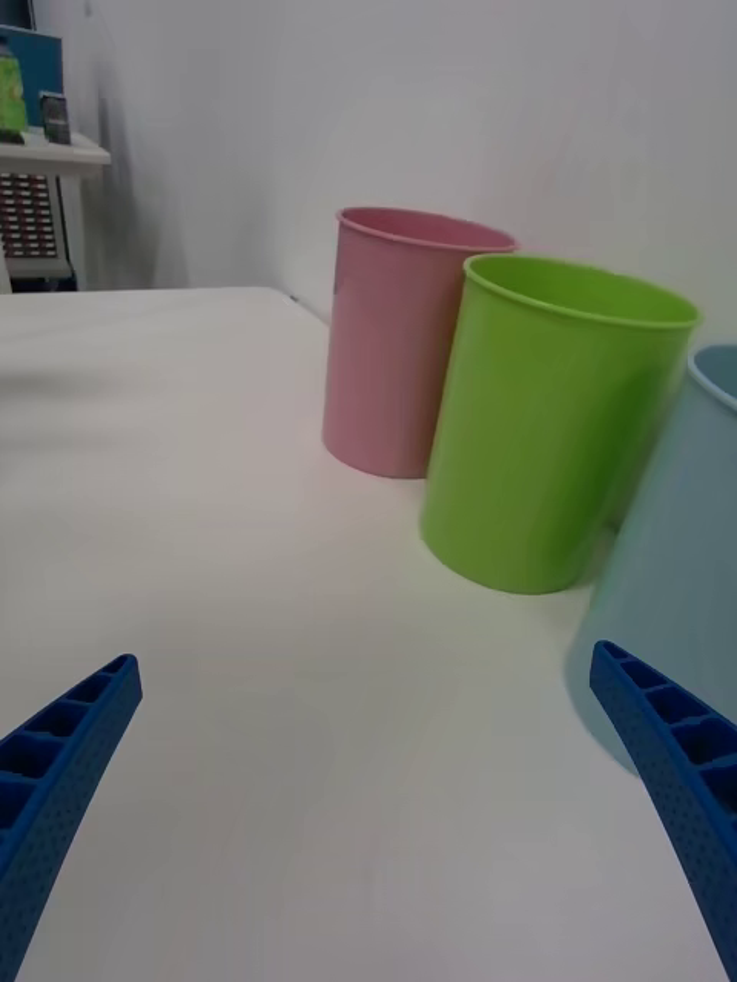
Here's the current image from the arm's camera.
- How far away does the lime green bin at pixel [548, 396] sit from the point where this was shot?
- 38.3 cm, roughly.
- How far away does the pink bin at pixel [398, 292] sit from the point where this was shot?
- 49.6 cm, roughly.
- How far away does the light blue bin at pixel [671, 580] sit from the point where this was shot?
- 30.6 cm, roughly.
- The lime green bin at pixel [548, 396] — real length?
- Somewhere around 26.6 cm.
